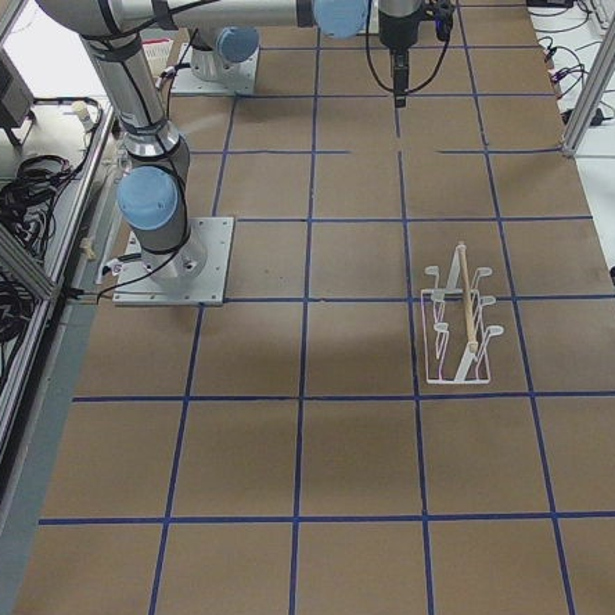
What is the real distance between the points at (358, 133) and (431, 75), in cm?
35.7
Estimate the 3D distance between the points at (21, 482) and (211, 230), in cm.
123.0
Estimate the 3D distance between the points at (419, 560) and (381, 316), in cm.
50.6
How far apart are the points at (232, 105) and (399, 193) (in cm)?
59.1
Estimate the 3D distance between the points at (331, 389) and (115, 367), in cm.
46.7
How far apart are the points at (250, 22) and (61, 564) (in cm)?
95.2
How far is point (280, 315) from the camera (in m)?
1.160
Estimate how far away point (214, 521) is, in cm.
94.2
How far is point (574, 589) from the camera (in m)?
0.884
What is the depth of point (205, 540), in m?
0.929
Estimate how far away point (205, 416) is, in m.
1.048
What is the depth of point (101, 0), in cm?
68.4
